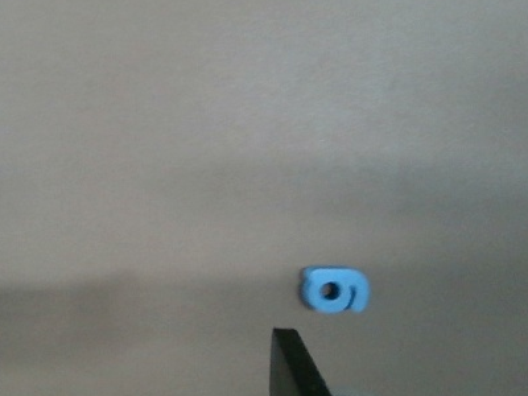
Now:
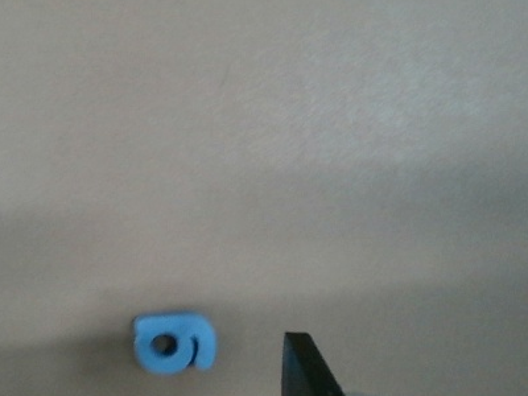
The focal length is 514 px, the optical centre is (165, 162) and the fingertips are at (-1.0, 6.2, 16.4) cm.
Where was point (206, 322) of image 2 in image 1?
[361, 277]
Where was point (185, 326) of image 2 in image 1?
[347, 278]
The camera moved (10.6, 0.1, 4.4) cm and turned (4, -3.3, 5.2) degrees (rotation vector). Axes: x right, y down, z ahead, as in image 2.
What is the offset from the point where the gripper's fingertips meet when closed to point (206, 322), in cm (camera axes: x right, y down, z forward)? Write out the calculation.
Same point in image 1: (361, 277)
Lens distortion: small
With the camera's turn undone = (361, 277) rotated by (-4, 3.3, -5.2) degrees = (411, 298)
Parallax in x = 411 - 206 = 205 px
Pixels from centre = 411 - 165 = 246 px
Depth = (focal length * move right - pixels from centre * move ahead) / parallax = (514 * 10.6 - 246 * 4.4) / 205 = (5448.4 - 1082.4) / 205 = 4366 / 205 = 21.3 cm
Right of the camera = (x - centre x) * depth / focal length = (206 - 165) * 21.3 / 514 = 1.7 cm
Down from the camera = (y - centre y) * depth / focal length = (322 - 162) * 21.3 / 514 = 6.6 cm
Offset = (right, down, depth) - fingertips = (1.7, 6.6, 21.3) - (-1.0, 6.2, 16.4) = (2.7, 0.4, 4.9) cm
Between the fingers? no
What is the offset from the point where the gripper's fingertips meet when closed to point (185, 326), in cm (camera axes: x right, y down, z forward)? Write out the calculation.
Same point in image 1: (347, 278)
Lens distortion: small
With the camera's turn undone = (347, 278) rotated by (-4, 3.3, -5.2) degrees = (397, 300)
Parallax in x = 397 - 185 = 212 px
Pixels from centre = 397 - 165 = 232 px
Depth = (focal length * move right - pixels from centre * move ahead) / parallax = (514 * 10.6 - 232 * 4.4) / 212 = (5448.4 - 1020.8) / 212 = 4427.6 / 212 = 20.9 cm
Right of the camera = (x - centre x) * depth / focal length = (185 - 165) * 20.9 / 514 = 0.8 cm
Down from the camera = (y - centre y) * depth / focal length = (326 - 162) * 20.9 / 514 = 6.7 cm
Offset = (right, down, depth) - fingertips = (0.8, 6.7, 20.9) - (-1.0, 6.2, 16.4) = (1.8, 0.5, 4.5) cm
Between the fingers? no
